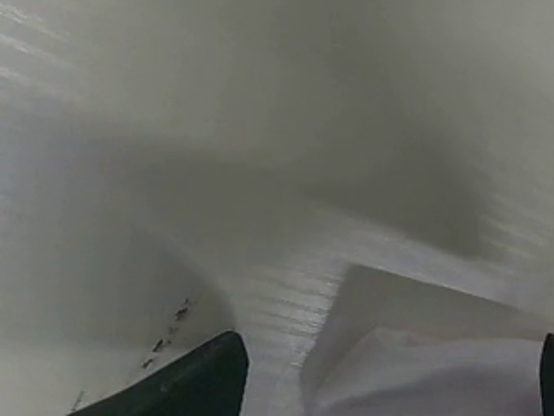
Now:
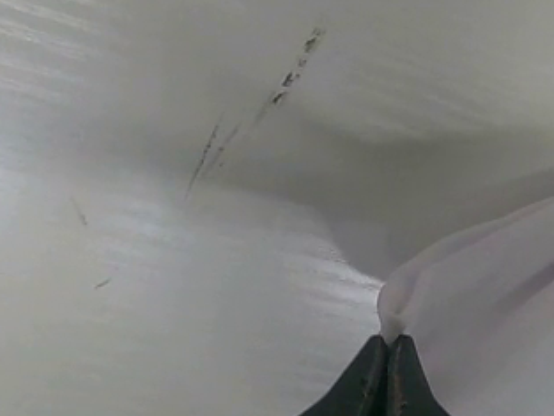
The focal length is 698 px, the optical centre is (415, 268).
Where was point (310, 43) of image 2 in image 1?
[181, 313]
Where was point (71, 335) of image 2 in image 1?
out of view
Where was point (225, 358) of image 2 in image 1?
out of view
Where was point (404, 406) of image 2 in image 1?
on the gripper
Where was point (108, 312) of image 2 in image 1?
out of view
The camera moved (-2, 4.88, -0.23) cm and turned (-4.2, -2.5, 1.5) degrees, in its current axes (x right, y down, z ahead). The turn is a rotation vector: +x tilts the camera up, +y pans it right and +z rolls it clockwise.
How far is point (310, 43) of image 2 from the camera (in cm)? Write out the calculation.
Match in image 1: (181, 313)
Lens distortion: small
Without the rotation = (181, 313) rotated by (4.2, 2.5, -1.5) degrees = (215, 267)
Disparity in y = 267 - 43 = 224 px
Pixels from centre = 267 - 268 = -1 px
Depth = (focal length · move down - pixels from centre · move ahead) / disparity = (698 · 4.88 - (-1) · (-0.23)) / 224 = (3406.24 - 0.23) / 224 = 3406.01 / 224 = 15.2 cm
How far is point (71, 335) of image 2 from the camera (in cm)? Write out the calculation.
Match in image 1: out of view, so can't triangulate
Depth by eye ≈ 16.8 cm
